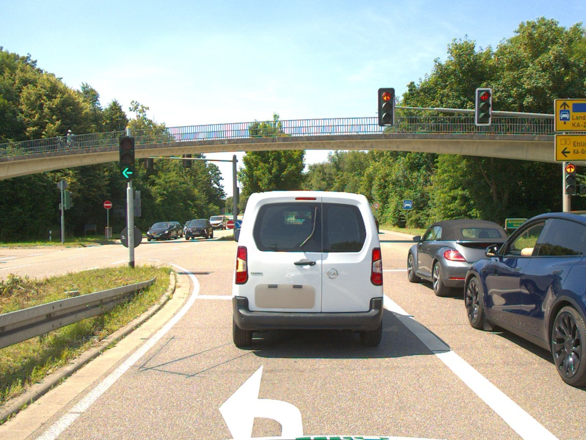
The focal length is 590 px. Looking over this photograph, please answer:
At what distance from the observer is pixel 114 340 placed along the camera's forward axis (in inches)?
286

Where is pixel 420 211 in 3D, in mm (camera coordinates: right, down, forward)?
(12195, -762, 56219)

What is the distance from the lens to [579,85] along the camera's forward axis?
36780 millimetres

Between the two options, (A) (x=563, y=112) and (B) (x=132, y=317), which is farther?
(A) (x=563, y=112)

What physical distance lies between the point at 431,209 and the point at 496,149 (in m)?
20.2

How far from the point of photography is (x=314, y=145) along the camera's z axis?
124ft

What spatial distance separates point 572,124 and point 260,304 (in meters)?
19.9

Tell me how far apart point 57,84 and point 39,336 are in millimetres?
58848

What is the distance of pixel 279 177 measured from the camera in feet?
159

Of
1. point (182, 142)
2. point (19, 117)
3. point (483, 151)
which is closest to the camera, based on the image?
point (483, 151)

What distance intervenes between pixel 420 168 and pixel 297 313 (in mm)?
53921

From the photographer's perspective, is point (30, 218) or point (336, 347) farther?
point (30, 218)

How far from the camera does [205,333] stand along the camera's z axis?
7849 mm

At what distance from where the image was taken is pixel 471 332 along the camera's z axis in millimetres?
7963

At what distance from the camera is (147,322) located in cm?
866

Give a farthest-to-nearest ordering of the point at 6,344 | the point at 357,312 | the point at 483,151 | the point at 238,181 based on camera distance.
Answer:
the point at 238,181
the point at 483,151
the point at 357,312
the point at 6,344

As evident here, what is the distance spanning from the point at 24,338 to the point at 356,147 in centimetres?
3213

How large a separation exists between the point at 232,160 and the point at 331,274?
36.0m

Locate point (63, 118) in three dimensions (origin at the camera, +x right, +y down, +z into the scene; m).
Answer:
(-22.79, -9.57, 59.55)

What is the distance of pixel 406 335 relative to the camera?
7.79 metres

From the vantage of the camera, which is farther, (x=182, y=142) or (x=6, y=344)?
(x=182, y=142)

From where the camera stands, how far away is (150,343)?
725cm

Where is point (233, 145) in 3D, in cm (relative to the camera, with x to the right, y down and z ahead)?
(-396, -468, 3929)
